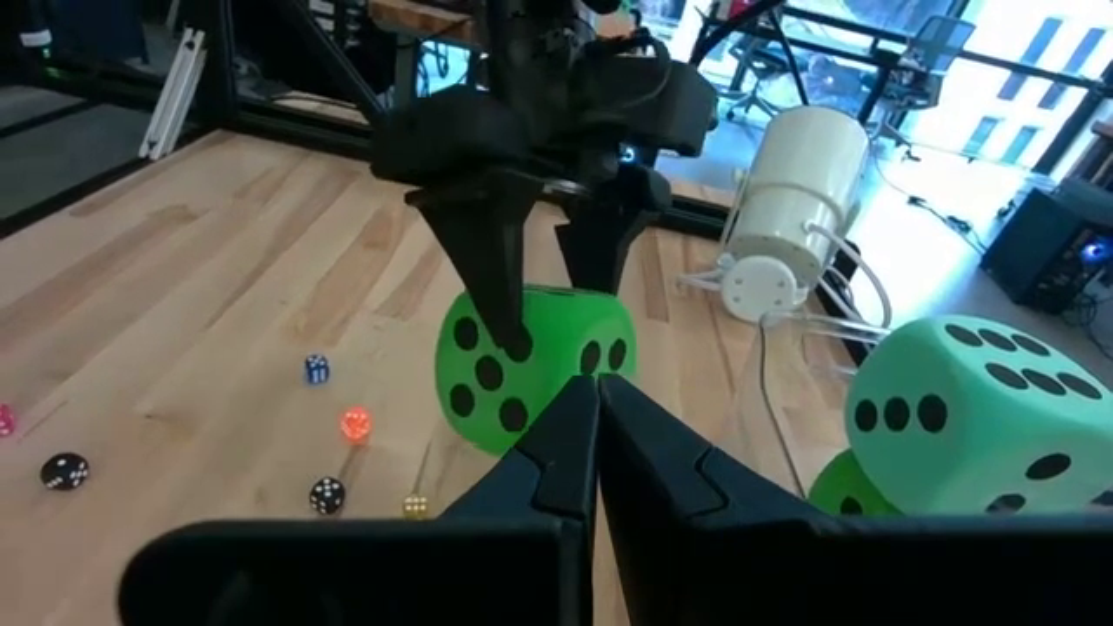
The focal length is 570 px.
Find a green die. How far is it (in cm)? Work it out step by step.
Pixel: (496, 392)
Opposite edges: (441, 398), (612, 295)
Span in the image = √((612 - 441)² + (398 - 295)²) = 200 px
Real span ≈ 9.9 cm
Depth = focal length × real span / span in the image = 570 × 9.9 / 200 = 28.2 cm
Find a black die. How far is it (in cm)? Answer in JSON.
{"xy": [63, 472], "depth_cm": 28.4}
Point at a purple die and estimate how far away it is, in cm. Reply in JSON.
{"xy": [315, 362], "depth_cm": 37.9}
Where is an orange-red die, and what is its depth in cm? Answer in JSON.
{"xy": [357, 419], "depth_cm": 34.8}
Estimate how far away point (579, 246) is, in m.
0.33
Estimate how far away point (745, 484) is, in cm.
6.6
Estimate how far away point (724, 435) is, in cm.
42.1
